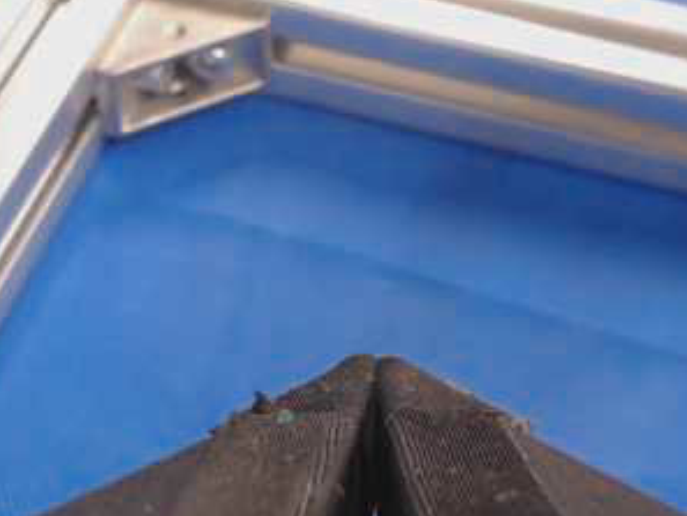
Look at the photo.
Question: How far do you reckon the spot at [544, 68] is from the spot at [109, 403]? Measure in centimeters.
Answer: 11.9 centimetres

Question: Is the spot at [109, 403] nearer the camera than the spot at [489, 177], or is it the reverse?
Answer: the spot at [109, 403]

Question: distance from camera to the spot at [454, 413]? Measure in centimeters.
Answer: 12.6 centimetres

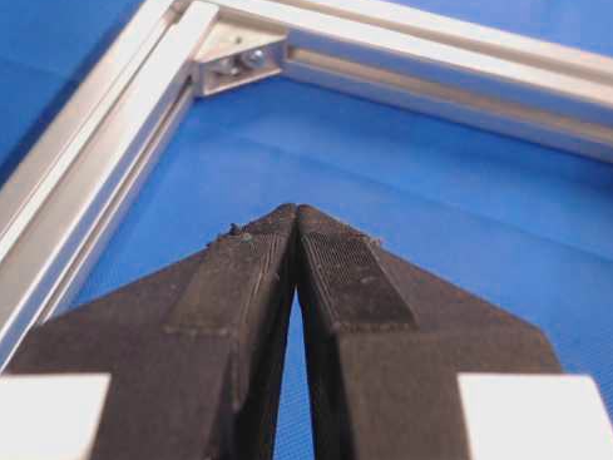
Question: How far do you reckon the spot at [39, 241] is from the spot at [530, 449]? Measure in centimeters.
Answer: 20.5 centimetres

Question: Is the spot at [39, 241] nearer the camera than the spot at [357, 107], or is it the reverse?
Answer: the spot at [39, 241]

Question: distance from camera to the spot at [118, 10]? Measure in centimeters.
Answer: 35.4 centimetres

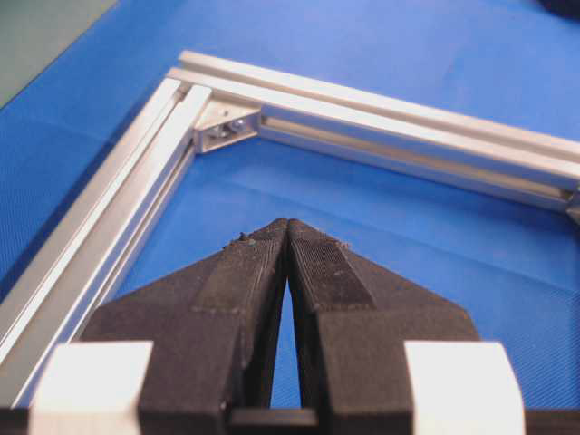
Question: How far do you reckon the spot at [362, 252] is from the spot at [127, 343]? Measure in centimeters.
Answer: 23.0 centimetres

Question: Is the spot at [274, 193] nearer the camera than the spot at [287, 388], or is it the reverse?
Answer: the spot at [287, 388]

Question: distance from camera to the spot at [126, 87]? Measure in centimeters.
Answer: 36.6 centimetres

